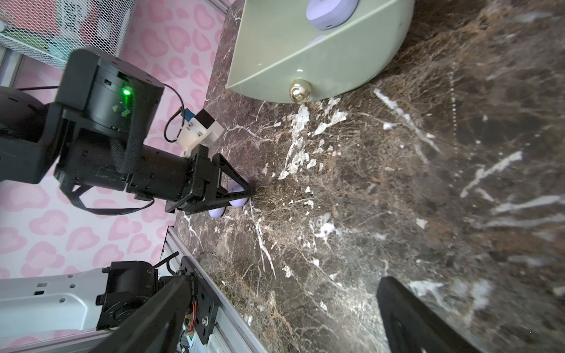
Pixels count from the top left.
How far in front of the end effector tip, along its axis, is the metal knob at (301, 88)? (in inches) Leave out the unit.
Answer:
5.9
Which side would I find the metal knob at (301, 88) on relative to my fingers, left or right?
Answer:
right
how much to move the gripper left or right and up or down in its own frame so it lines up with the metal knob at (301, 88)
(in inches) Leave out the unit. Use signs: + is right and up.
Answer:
[0.7, 2.9]
